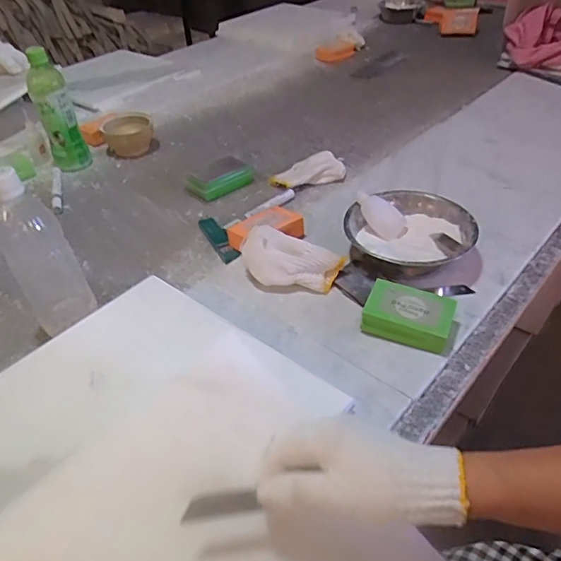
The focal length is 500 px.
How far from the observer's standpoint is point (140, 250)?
28.50 inches

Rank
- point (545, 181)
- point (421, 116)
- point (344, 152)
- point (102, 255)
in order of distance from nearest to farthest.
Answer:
point (102, 255) < point (545, 181) < point (344, 152) < point (421, 116)

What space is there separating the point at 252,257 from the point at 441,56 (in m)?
1.009

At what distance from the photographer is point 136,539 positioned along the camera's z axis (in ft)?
1.186

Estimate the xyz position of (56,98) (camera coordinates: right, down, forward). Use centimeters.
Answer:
(-37.1, -30.2, 82.9)

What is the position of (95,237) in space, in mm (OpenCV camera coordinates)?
(-281, -66, 757)

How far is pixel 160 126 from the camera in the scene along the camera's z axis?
1.029 meters

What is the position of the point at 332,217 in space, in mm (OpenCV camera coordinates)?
(76, -92, 734)

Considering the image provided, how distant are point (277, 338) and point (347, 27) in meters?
1.195

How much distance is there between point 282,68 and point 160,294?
898 mm

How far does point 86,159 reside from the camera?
91.5 cm

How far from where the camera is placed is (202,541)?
1.219ft

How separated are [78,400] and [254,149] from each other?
609 mm

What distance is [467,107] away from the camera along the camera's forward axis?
1.018 meters

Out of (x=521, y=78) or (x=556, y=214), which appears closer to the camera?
(x=556, y=214)

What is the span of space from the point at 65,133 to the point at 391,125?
1.952 feet

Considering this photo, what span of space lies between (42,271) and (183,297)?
153 millimetres

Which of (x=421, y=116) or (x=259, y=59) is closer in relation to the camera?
(x=421, y=116)

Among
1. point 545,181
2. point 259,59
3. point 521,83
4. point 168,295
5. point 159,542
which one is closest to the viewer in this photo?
point 159,542

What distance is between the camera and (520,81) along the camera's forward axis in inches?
44.17

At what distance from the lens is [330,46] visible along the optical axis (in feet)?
4.425

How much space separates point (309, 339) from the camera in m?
0.556
